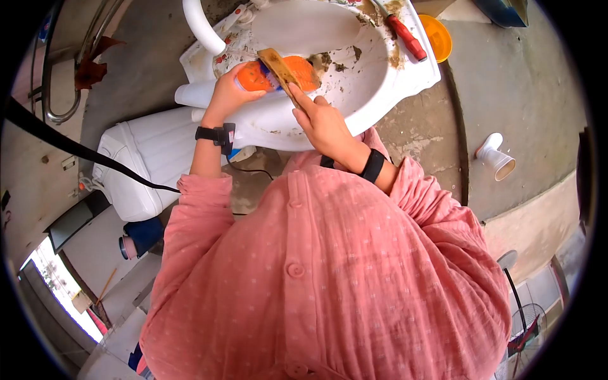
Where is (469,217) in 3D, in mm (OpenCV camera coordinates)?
(260, 59, 201)

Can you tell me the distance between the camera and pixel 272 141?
48.1 cm

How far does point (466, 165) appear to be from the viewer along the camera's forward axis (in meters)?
0.894

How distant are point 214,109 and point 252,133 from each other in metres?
0.170

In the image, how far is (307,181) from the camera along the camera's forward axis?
0.923ft

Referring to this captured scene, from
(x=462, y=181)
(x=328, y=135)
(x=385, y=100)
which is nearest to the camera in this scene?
(x=328, y=135)

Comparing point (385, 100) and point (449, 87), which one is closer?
point (385, 100)

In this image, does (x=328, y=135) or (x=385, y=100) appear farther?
(x=385, y=100)

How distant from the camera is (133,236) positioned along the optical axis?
1.741m

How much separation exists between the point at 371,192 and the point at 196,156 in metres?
0.299

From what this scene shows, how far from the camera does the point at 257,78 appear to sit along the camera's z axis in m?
0.322

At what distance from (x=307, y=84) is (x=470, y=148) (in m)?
1.134

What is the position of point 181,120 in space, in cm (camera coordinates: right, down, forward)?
(-50.3, -25.3, 72.3)

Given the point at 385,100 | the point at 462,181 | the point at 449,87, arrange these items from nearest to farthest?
the point at 385,100 → the point at 449,87 → the point at 462,181

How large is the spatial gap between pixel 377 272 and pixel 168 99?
79.9 cm

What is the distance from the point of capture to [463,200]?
40.33 inches

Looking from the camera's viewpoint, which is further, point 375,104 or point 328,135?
point 375,104

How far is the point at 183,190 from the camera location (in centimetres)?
30.1

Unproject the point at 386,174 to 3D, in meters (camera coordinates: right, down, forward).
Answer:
(0.139, -0.006, 0.277)

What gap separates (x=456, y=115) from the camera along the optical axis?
833 millimetres

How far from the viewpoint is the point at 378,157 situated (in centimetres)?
28.2

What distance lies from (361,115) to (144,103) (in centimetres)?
75.5

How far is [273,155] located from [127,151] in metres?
0.978
